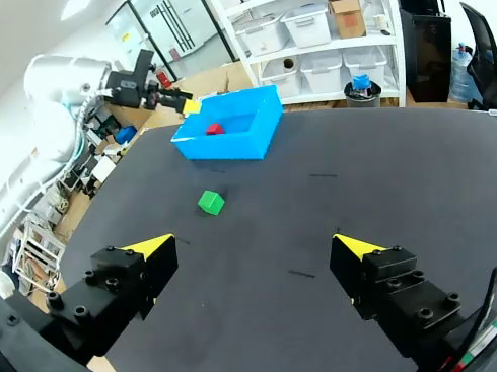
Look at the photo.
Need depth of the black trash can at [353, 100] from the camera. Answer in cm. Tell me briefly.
Roughly 121.3 centimeters.

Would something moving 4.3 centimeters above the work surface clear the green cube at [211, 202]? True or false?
true

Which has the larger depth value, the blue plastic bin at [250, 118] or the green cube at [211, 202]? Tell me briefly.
The blue plastic bin is farther.

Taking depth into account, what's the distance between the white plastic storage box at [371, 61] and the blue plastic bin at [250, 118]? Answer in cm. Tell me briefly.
Best guess: 123.2 centimeters.

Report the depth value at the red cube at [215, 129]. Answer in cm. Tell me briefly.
I'd say 50.2 centimeters.

